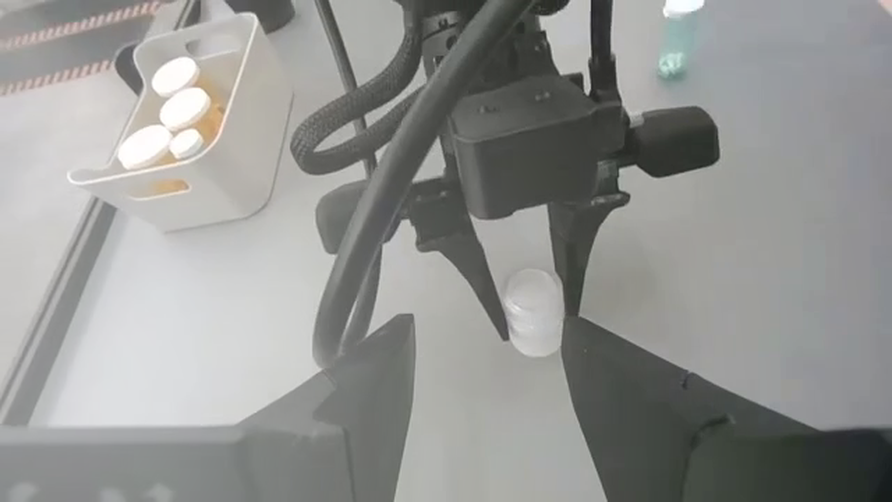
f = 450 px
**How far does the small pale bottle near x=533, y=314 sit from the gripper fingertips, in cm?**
I estimate 12.9 cm.

